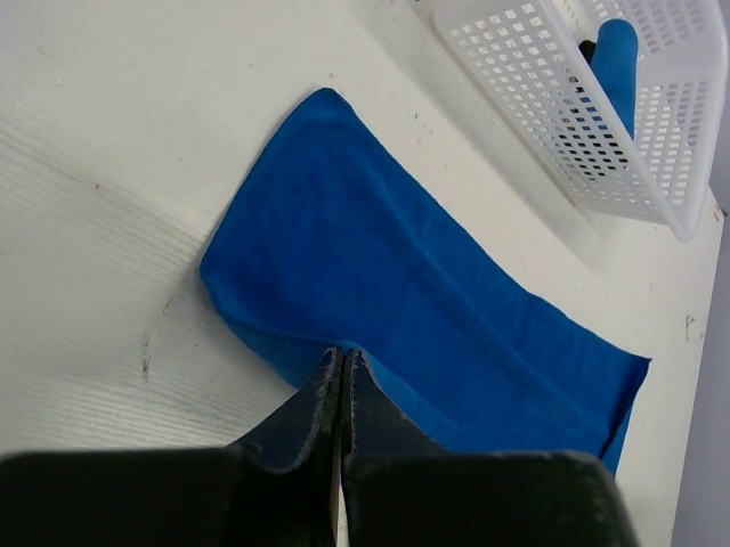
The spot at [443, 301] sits 14 inches from the camera.
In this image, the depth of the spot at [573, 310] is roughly 19 inches.
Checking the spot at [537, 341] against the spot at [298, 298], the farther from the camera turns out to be the spot at [537, 341].
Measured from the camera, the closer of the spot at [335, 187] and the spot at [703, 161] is the spot at [335, 187].
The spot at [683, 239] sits 16 inches from the camera.
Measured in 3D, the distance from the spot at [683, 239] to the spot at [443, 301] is 10 inches.
